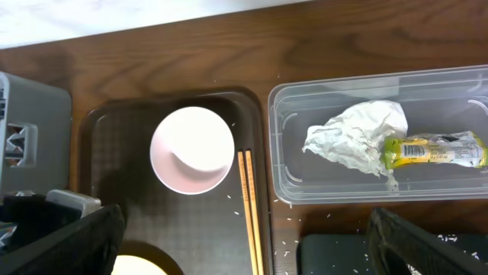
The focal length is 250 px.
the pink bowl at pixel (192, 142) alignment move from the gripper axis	78 millimeters to the left, then 97 millimeters down.
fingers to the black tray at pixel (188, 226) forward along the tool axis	212 millimeters.
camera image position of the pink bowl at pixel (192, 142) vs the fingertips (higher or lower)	Higher.
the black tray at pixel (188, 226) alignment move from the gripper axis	82 millimeters to the left, then 209 millimeters down.
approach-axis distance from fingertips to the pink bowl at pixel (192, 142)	274 millimeters.
